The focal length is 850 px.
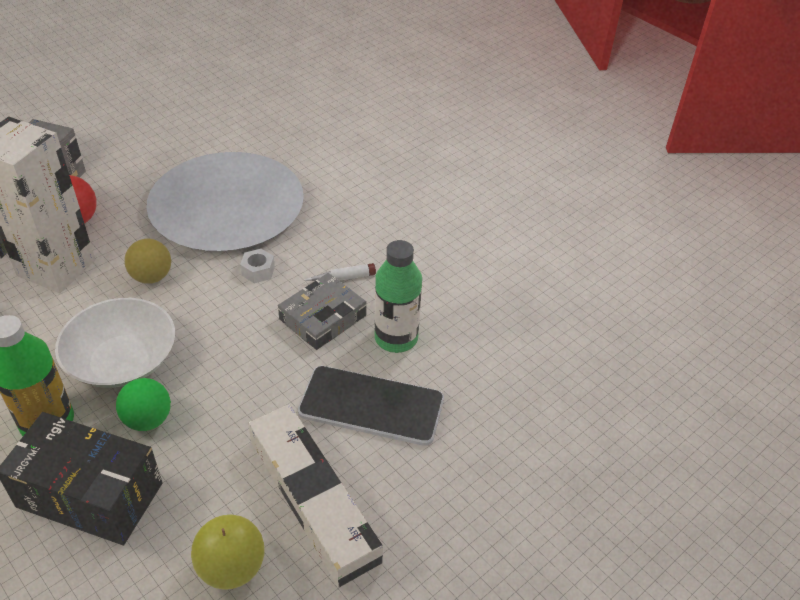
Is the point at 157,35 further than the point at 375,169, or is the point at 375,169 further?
the point at 157,35

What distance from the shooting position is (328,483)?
85.1 cm

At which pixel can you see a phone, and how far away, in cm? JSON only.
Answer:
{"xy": [372, 405], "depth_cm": 95.5}

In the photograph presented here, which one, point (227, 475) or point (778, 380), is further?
point (778, 380)

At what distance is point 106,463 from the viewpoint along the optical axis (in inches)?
32.41

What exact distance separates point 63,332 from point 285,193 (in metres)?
0.369

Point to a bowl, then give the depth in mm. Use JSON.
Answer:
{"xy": [115, 342], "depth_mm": 1012}

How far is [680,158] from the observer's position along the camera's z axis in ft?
4.296

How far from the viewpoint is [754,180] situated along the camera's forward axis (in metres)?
1.277

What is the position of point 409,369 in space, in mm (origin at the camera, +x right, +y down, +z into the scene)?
(11, 82, 1003)

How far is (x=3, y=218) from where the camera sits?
1.009m

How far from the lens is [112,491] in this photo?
31.59 inches

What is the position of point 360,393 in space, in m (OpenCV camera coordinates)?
(-0.045, 0.106, 0.966)

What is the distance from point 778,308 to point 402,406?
0.512m

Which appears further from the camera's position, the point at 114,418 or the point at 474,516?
the point at 114,418

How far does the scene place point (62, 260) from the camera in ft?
3.453

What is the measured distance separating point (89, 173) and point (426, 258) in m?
0.512

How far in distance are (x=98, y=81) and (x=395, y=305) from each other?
2.482 feet

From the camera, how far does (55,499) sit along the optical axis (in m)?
0.813
